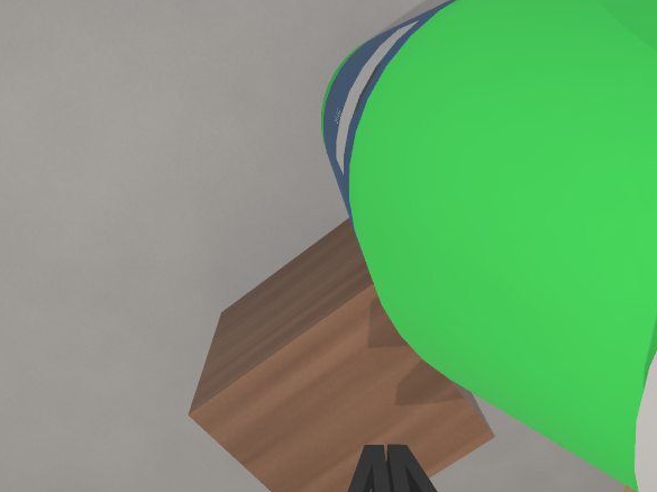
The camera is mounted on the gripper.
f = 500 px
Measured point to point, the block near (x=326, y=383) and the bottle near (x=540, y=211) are 8.7 cm apart.
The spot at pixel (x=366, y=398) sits 11.0 cm from the camera.
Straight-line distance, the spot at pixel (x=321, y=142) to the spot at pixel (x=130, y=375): 9.6 cm.
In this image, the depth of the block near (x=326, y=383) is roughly 10.8 cm.
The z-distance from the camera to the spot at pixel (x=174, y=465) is 17.3 cm.
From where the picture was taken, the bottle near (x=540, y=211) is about 2.8 cm away.
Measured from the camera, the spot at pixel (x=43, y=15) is 12.6 cm away.
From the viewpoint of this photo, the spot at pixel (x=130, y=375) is 16.1 cm away.
